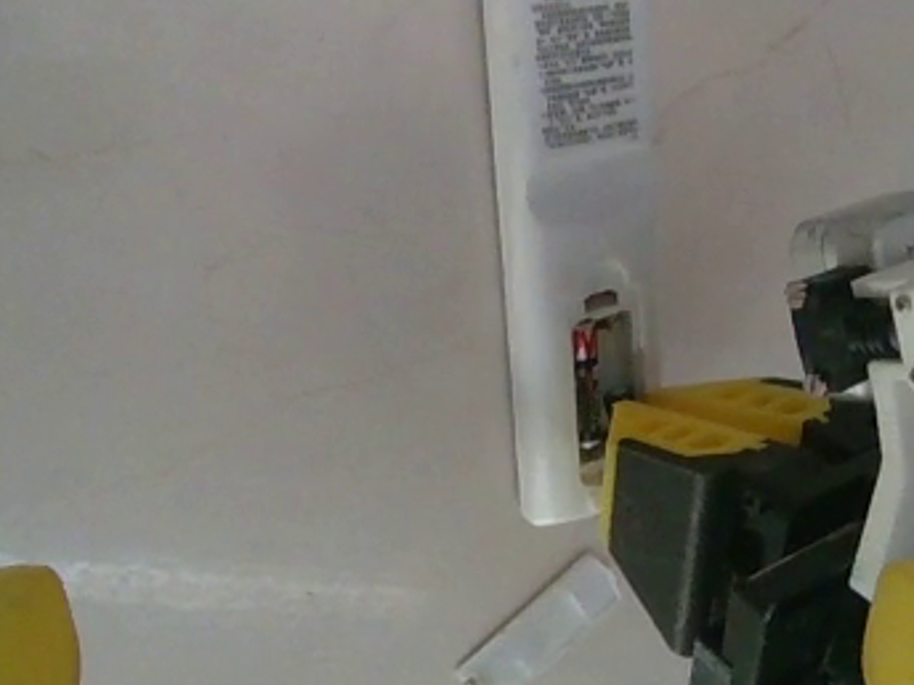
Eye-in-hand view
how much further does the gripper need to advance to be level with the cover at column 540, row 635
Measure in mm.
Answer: 188 mm
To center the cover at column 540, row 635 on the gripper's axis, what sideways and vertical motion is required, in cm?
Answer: right: 2.6 cm; down: 20.3 cm
